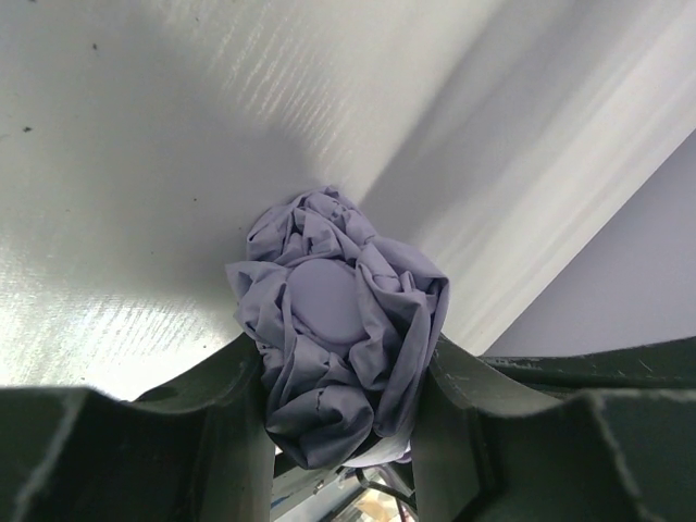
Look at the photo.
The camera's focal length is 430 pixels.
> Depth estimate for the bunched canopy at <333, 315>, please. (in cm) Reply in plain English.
Depth: 10.2 centimetres.
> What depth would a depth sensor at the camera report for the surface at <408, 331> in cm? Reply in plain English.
Its depth is about 10.4 centimetres.
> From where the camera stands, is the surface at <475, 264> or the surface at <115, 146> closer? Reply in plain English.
The surface at <115, 146> is nearer.
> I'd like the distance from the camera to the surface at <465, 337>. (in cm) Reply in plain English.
49.0 centimetres or so.
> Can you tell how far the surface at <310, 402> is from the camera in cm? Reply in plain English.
About 9.4 centimetres from the camera.
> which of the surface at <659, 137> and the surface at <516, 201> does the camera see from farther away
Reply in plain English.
Farther: the surface at <659, 137>
